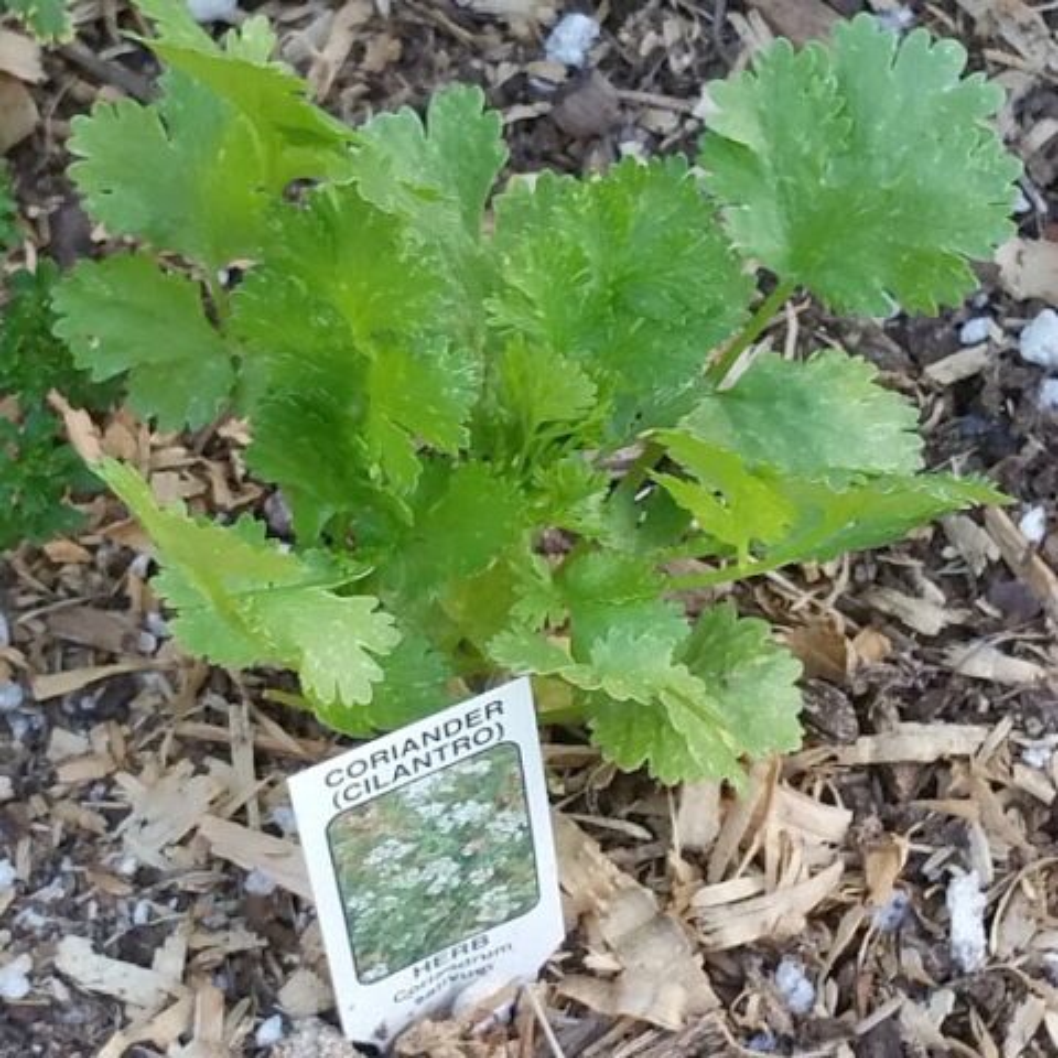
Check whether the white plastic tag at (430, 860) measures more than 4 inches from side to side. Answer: No
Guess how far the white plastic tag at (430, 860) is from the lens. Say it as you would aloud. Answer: Twenty-five inches
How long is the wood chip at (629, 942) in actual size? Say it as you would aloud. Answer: Two inches
